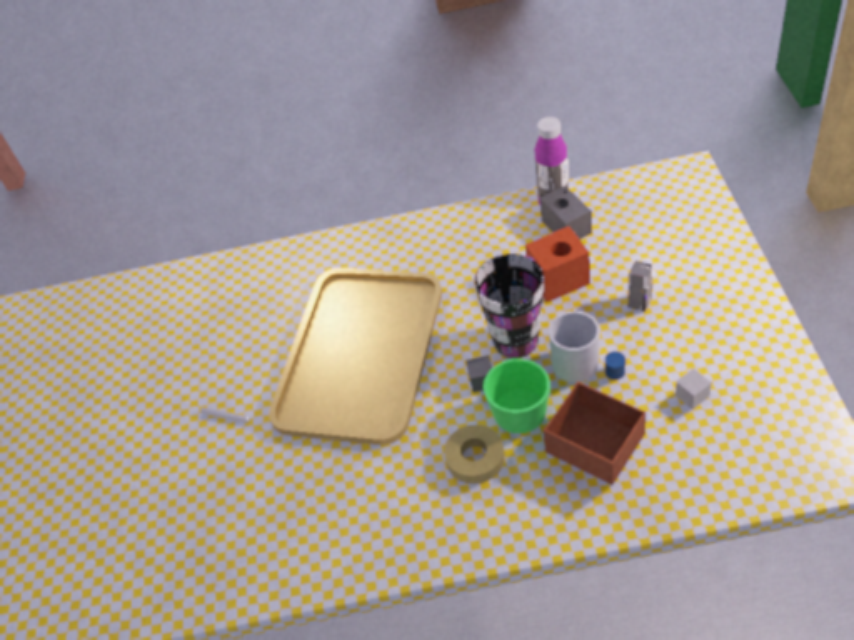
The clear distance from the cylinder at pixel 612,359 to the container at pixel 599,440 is 5.1 centimetres.
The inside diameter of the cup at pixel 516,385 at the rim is 7.2 centimetres.
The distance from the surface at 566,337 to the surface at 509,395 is 10.5 centimetres.
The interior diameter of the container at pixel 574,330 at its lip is 5.6 centimetres.
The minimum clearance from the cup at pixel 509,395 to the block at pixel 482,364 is 1.0 centimetres.
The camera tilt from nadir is 41°.
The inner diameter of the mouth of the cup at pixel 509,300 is 8.1 centimetres.
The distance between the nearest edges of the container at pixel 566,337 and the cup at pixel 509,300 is 1.9 centimetres.
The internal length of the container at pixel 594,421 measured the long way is 8.5 centimetres.
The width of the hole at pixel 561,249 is 2.8 centimetres.
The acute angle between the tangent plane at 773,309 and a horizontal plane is 0°.
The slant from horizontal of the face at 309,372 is 0°.
